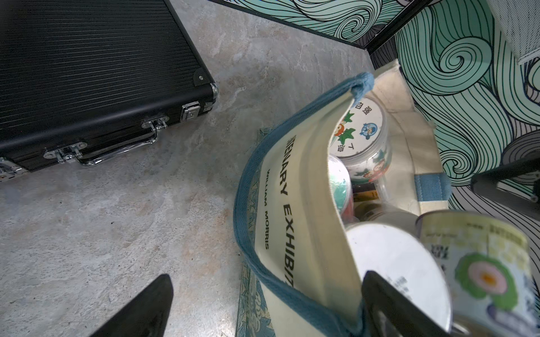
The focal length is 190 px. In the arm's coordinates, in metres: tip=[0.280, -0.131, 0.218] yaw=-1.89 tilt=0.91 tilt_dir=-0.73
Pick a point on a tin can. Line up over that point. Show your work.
Tin can: pixel (360, 144)
Where the gripper would land: (199, 256)
Error right in the image ≈ 0.132 m
Error up in the image ≈ 0.114 m
Image right, in the arm's axes = (cos(yaw), sin(yaw)) = (cos(-1.89), sin(-1.89)) = (-0.314, -0.949)
Image up, in the arm's axes = (-sin(yaw), cos(yaw)) = (0.949, -0.314)
Move = error right × image right + error up × image up = 0.132 × (-0.314, -0.949) + 0.114 × (0.949, -0.314) = (0.067, -0.161) m
New position = tip + move = (0.280, -0.131) + (0.067, -0.161) = (0.347, -0.292) m
Length of the move = √(0.067² + (-0.161)²) = 0.174 m
Already lined up (within 0.02 m)? 0.174 ≥ 0.02, so no
